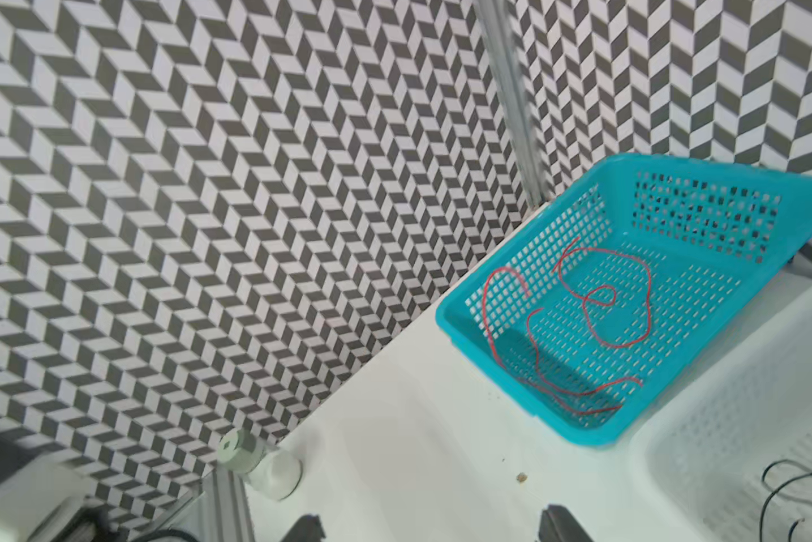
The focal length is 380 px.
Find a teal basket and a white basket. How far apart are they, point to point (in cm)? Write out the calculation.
Teal basket: at (702, 225), depth ≈ 47.3 cm
White basket: at (800, 397), depth ≈ 32.9 cm
Gap in the image plane ≈ 17.4 cm
Depth gap = 47.3 − 32.9 = 14.4 cm
Total distance = √(gap in the image plane² + depth gap²) = √(17.4² + 14.4²) = 22.6 cm
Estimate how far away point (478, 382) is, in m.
0.54
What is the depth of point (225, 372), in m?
0.61
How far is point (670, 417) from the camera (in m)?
0.29
